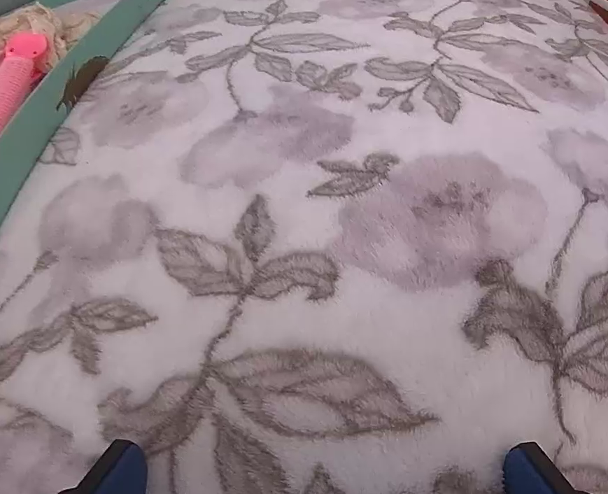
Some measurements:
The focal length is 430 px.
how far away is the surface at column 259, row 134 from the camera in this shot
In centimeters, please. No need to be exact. 18 cm
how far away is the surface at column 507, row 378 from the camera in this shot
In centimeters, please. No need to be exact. 11 cm
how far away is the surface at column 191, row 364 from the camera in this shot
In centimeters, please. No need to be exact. 12 cm
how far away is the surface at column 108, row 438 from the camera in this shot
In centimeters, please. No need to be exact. 11 cm
